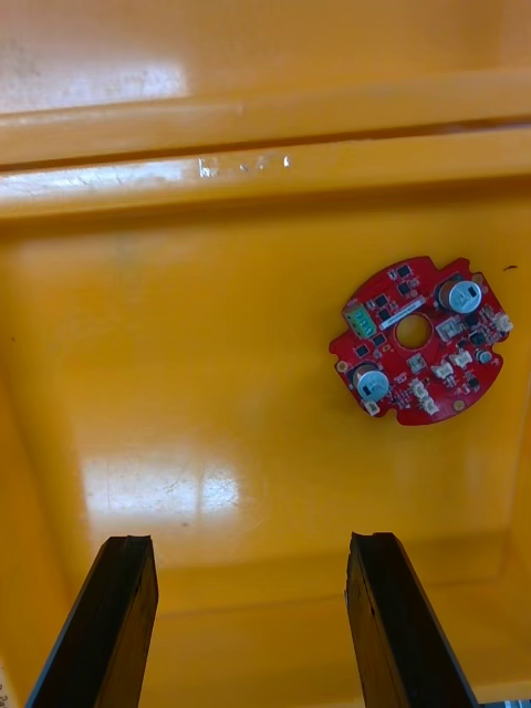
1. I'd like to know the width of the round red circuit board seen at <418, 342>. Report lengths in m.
0.091 m
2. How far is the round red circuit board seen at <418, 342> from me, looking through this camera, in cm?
23.9 cm
